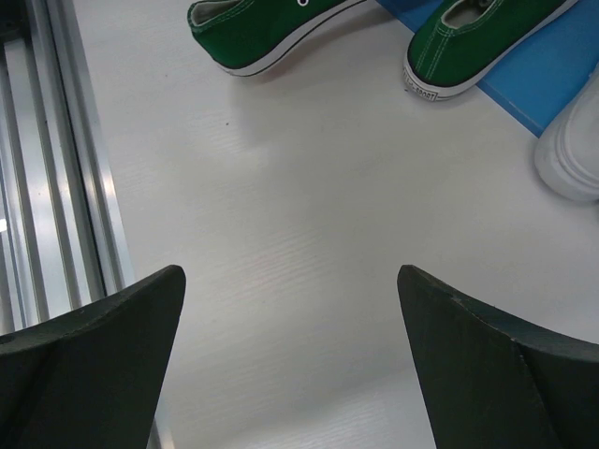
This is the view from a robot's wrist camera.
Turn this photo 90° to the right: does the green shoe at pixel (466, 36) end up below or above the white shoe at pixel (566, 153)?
Above

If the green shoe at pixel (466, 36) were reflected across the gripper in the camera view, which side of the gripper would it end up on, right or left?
Left

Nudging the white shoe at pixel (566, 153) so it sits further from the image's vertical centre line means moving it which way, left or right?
Right

